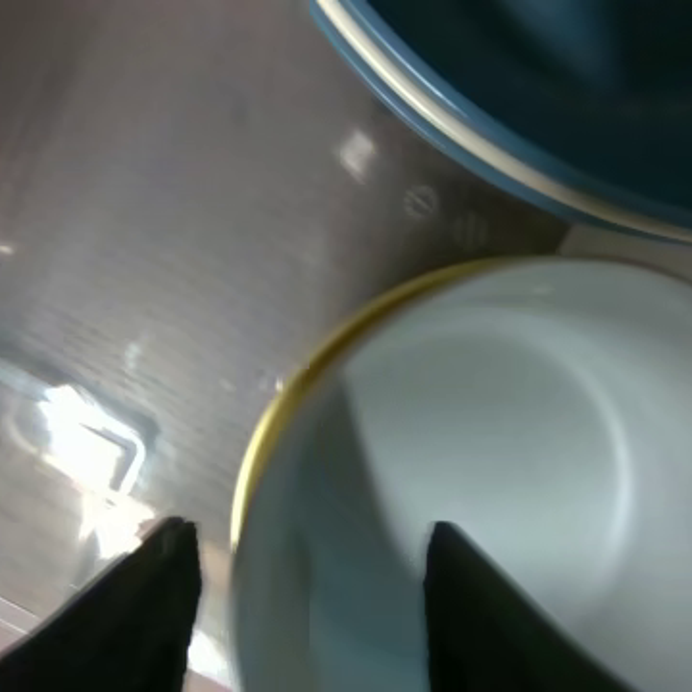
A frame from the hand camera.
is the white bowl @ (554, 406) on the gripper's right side yep
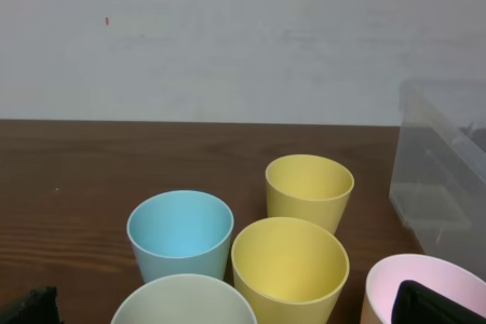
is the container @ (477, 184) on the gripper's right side yep
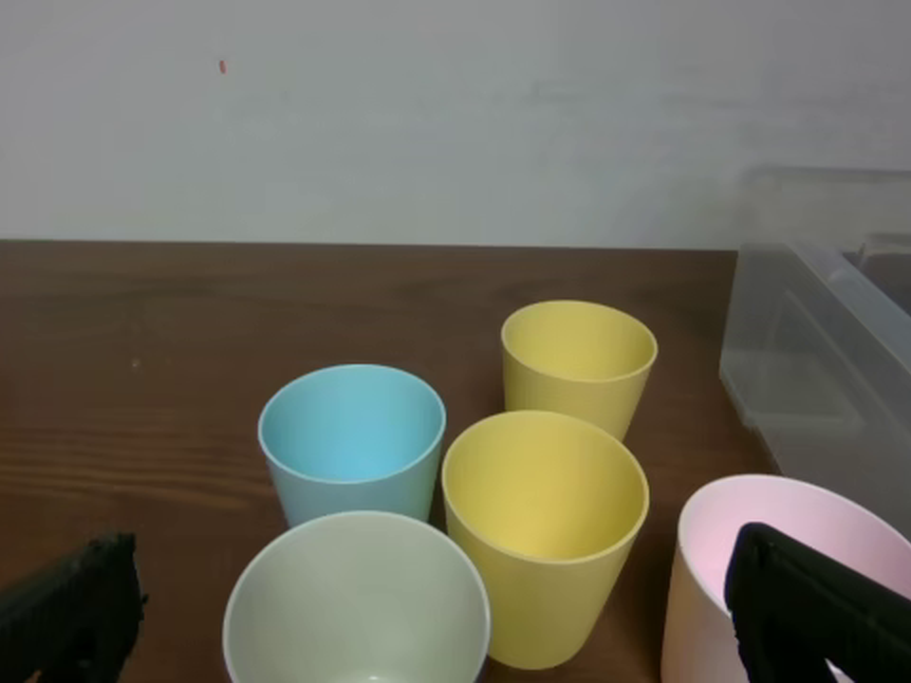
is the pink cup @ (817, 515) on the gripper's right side yep
